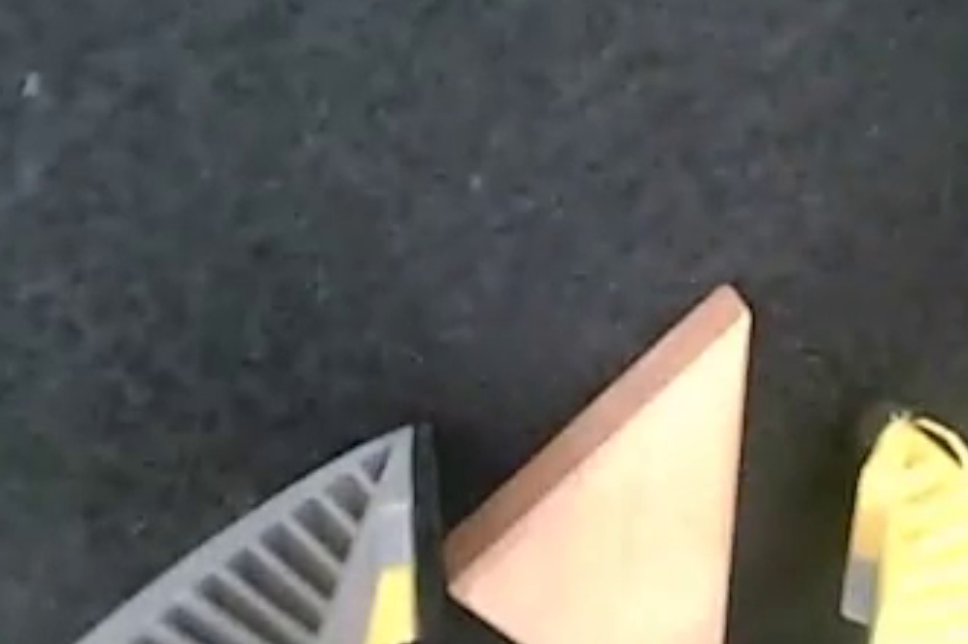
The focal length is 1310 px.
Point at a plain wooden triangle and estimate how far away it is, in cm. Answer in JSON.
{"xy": [613, 546], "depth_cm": 13.1}
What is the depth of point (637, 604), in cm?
13.4
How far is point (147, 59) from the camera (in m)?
0.113
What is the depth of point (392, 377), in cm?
12.6
